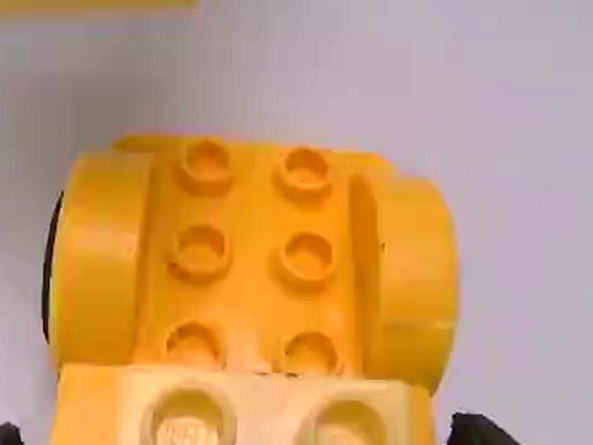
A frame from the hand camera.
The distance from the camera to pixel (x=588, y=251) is 14 cm.
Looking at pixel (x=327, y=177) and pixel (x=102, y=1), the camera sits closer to pixel (x=102, y=1).
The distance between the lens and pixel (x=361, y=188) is 10 cm.
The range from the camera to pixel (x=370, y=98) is 16 cm.
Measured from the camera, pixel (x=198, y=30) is 16 cm away.
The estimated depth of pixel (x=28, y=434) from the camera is 11 cm.
